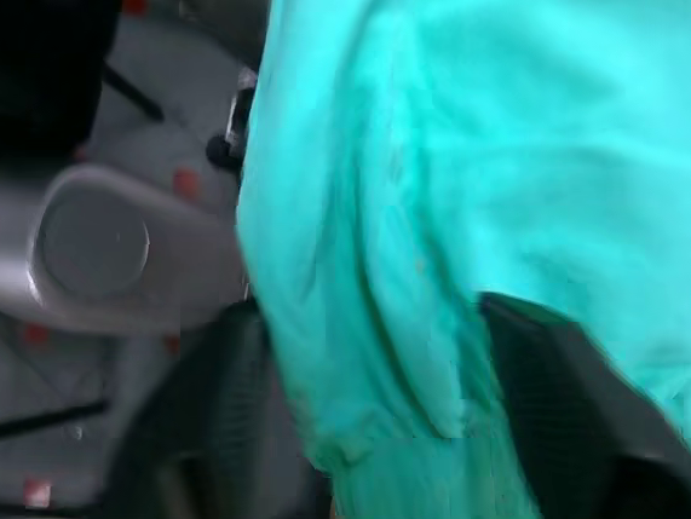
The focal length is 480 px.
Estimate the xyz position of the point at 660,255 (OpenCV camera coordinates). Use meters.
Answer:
(0.072, -0.001, 0.111)

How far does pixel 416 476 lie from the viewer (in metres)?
0.102

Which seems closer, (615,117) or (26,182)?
(615,117)

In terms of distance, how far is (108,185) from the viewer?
249 millimetres

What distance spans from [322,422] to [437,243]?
47 mm

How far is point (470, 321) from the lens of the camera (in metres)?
0.107

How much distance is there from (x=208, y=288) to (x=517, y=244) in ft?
0.834

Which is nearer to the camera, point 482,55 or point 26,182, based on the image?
point 482,55

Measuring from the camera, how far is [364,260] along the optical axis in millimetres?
100

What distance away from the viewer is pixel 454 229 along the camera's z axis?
0.360 feet

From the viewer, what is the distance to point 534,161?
0.114 metres

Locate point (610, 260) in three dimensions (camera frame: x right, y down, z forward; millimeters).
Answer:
(61, 0, 111)

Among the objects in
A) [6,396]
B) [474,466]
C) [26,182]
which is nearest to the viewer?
[474,466]

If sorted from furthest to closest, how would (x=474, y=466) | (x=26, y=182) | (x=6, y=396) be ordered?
(x=6, y=396)
(x=26, y=182)
(x=474, y=466)

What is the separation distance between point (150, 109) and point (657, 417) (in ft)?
3.044

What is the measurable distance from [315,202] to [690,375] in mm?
95

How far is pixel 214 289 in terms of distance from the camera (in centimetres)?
33.2

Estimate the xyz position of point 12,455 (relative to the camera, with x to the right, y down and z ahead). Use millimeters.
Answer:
(-588, 347, 814)

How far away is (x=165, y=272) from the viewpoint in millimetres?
287

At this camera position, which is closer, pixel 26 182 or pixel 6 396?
pixel 26 182

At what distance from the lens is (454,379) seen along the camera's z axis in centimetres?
10.3

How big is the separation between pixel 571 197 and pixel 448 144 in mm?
31

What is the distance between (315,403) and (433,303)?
3.4 cm
